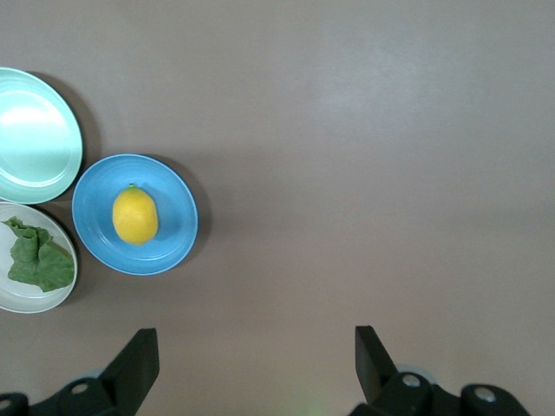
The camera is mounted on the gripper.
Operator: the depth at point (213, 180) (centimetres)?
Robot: 53.0
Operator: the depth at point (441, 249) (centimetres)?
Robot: 54.8
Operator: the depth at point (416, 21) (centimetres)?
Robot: 46.1
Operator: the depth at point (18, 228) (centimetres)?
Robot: 54.0
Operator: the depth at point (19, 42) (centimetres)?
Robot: 48.4
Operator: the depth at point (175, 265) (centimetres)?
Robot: 53.9
